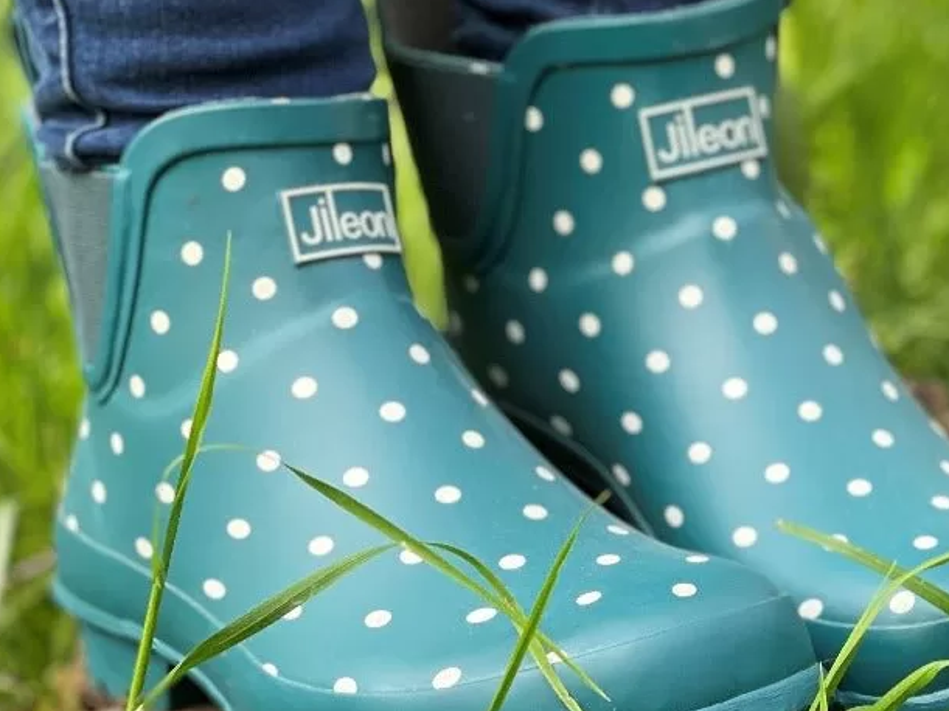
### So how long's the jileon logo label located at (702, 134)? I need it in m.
0.037 m

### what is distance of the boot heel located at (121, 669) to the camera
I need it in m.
0.946 m

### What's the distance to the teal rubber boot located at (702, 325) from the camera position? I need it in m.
0.910 m

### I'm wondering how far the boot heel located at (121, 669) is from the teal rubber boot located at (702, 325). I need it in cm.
21.2 cm

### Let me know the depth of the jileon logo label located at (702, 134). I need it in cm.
92.5 cm

